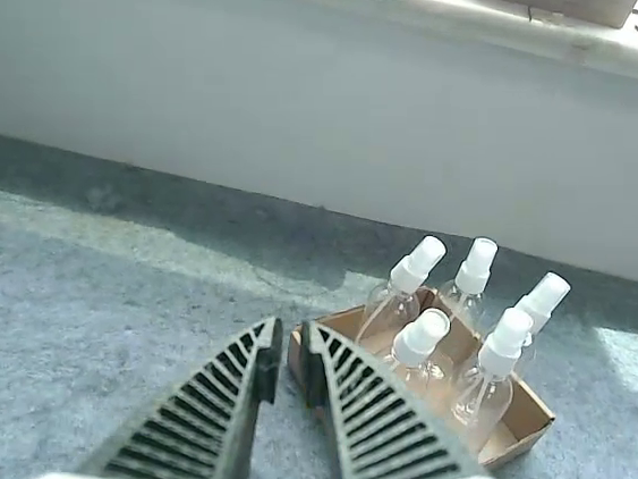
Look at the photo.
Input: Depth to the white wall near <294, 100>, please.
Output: 0.567 meters
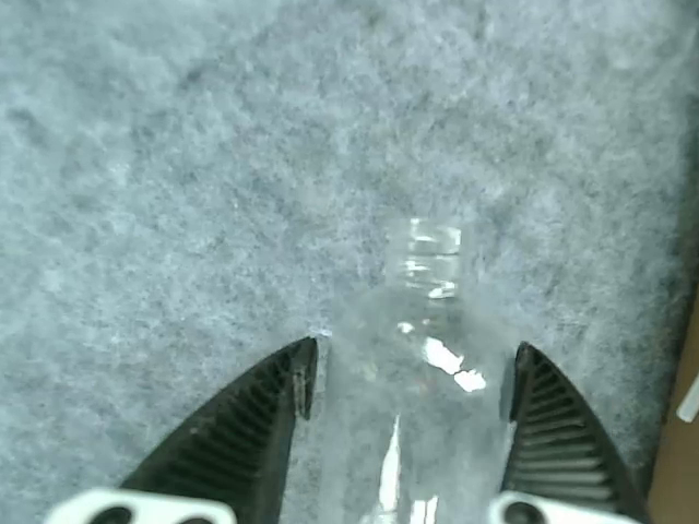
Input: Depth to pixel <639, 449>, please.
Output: 0.145 meters
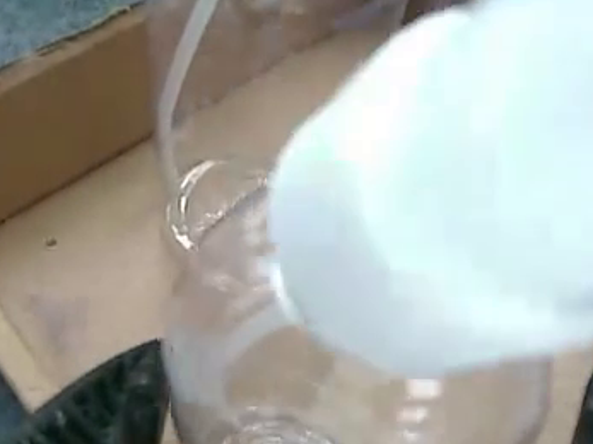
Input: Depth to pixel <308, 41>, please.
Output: 0.121 meters
